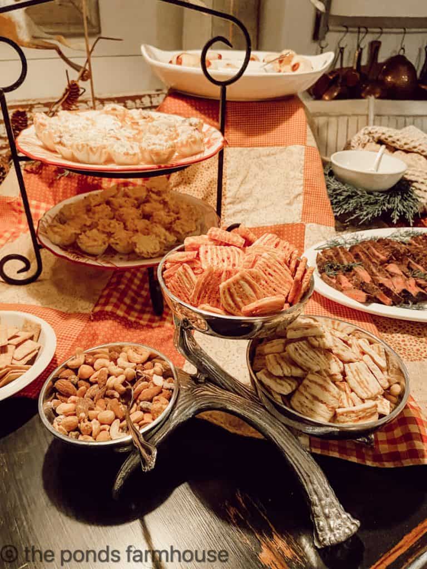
1. How long is the white scalloped plate at pixel (56, 160), measured along its longest visible side (inches)? Answer in a sentence.
I'd say 10.3 inches.
2. Camera-wise, the white serving bowl at pixel (241, 88) or the antler-shaped serving stand at pixel (262, 420), which is closer? Tell me briefly.
Closer: the antler-shaped serving stand
3. Would you mind estimating how wide the bowl of mixed nuts at pixel (101, 392) is (inches)? Tell me briefly.
5.9 inches, roughly.
4. What would you say the width of the silver serving bowl at pixel (321, 425) is (inches)? Tell me briefly.
Looks like 5.7 inches.
5. Would you say the silver serving bowl at pixel (321, 425) or the white scalloped plate at pixel (56, 160) is farther from the camera? Answer in a sentence.
The more distant is the white scalloped plate.
6. How far would I have to move to get from the white scalloped plate at pixel (56, 160) to the antler-shaped serving stand at pixel (262, 420) in a straight line (inches)? Tell me briefly.
~16.5 inches
